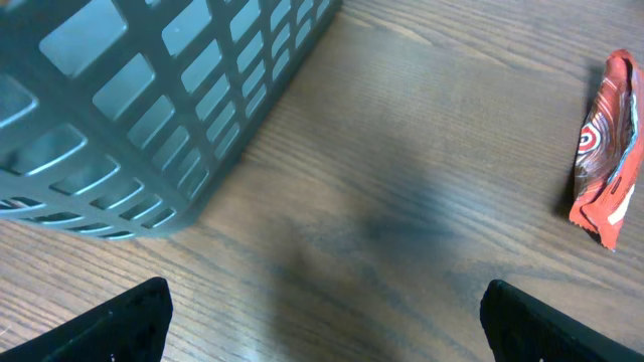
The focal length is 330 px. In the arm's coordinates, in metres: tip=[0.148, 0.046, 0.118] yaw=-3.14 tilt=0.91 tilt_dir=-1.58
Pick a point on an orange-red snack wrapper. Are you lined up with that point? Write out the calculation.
Orange-red snack wrapper: at (611, 141)
Where the gripper would land if lowered vertically: (317, 321)
Gap right in the image ≈ 0.219 m
Gap up in the image ≈ 0.127 m
Image right, in the arm's axes = (cos(yaw), sin(yaw)) = (cos(-3.14), sin(-3.14)) = (-1.000, -0.002)
Image up, in the arm's axes = (-sin(yaw), cos(yaw)) = (0.002, -1.000)
Move = gap right × image right + gap up × image up = 0.219 × (-1.000, -0.002) + 0.127 × (0.002, -1.000) = (-0.219, -0.127) m
Goal = tip + move = (0.148, 0.046) + (-0.219, -0.127) = (-0.071, -0.081) m
Length of the move = √((-0.219)² + (-0.127)²) = 0.253 m
Lined up (within 0.02 m)? 0.253 ≥ 0.02, so no
